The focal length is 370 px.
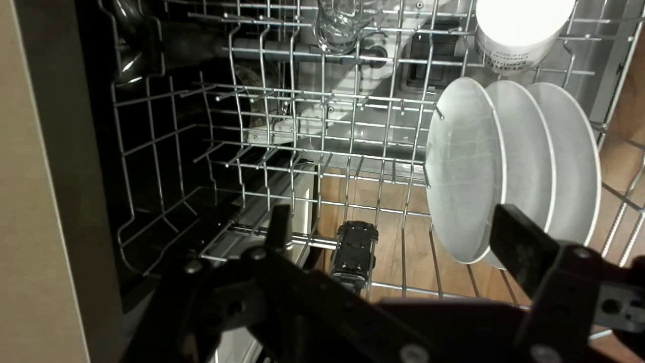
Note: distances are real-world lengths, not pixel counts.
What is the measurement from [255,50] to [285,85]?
2.48 inches

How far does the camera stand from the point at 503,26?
356 millimetres

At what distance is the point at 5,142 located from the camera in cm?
23.2

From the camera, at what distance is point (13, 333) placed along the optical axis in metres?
0.299

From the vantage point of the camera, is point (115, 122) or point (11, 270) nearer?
point (11, 270)

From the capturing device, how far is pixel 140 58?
0.416 metres

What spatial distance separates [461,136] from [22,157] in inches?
15.12

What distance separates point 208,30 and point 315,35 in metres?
0.142

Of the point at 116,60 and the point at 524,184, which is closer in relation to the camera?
the point at 524,184

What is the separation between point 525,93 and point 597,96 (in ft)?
0.518

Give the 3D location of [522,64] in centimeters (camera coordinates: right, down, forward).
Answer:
(20.9, -12.5, 39.2)

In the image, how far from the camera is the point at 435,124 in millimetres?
471

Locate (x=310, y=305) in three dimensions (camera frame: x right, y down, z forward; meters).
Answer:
(-0.003, 0.029, 0.086)

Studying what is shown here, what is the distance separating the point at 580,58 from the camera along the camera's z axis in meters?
0.425

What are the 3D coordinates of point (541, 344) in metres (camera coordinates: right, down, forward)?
(0.042, 0.031, 0.071)

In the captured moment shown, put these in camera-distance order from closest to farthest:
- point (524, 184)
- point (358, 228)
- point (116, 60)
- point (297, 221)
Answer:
point (524, 184)
point (116, 60)
point (358, 228)
point (297, 221)

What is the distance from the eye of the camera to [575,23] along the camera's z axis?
435 millimetres

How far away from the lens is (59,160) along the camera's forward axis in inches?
9.41

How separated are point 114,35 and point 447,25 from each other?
1.245 ft

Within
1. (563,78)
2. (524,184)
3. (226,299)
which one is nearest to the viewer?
(226,299)

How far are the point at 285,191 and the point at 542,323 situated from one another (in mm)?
530

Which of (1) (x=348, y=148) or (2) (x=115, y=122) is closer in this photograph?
(2) (x=115, y=122)

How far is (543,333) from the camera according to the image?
0.244 ft
